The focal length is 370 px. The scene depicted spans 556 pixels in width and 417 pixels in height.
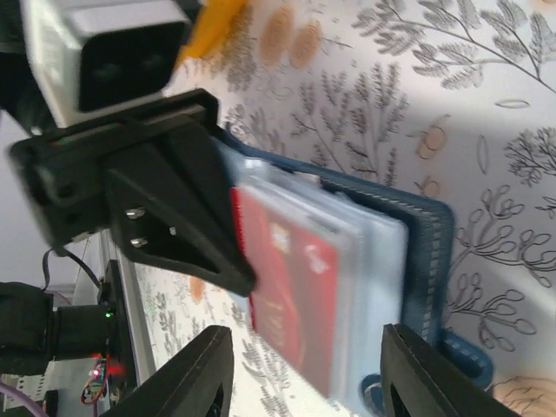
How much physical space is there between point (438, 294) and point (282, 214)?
0.054 metres

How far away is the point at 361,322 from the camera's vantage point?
0.387 feet

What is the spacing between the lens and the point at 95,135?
0.550 ft

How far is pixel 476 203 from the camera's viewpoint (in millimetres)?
127

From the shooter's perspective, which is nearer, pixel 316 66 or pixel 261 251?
pixel 261 251

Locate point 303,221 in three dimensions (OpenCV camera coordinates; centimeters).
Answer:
(0.8, 0.4, 11.9)

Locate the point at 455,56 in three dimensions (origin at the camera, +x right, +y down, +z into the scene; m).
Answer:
(0.069, -0.059, 0.141)

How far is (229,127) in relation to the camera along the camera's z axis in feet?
0.982

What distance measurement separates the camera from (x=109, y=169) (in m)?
0.160

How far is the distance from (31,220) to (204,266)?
25.48 inches

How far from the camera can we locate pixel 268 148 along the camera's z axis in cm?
24.7

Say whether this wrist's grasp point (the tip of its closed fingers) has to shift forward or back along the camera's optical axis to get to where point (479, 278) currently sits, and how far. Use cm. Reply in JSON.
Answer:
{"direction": "forward", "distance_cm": 2.8}

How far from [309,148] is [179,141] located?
7.2cm

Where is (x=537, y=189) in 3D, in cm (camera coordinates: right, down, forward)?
(8.1, -0.6, 11.1)

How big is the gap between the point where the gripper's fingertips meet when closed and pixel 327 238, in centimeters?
3.2

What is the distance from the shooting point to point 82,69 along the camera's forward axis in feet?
0.418

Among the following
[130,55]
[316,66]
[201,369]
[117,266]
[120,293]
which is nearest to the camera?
[201,369]

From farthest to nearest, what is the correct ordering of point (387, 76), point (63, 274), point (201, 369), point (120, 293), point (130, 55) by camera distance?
point (63, 274) > point (120, 293) > point (387, 76) > point (130, 55) > point (201, 369)

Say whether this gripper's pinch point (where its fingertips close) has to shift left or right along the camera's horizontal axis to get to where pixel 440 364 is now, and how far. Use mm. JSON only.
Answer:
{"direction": "right", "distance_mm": 21}

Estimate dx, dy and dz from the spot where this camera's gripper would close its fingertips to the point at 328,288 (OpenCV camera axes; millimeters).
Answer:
(8, -9, 26)

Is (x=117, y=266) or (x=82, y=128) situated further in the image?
(x=117, y=266)

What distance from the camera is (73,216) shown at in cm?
17.8

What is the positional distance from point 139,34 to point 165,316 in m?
0.294

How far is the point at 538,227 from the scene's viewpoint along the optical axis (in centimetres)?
10.9

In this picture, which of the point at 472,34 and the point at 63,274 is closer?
the point at 472,34

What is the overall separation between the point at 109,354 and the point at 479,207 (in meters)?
0.457

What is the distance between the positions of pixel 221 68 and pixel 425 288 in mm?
285
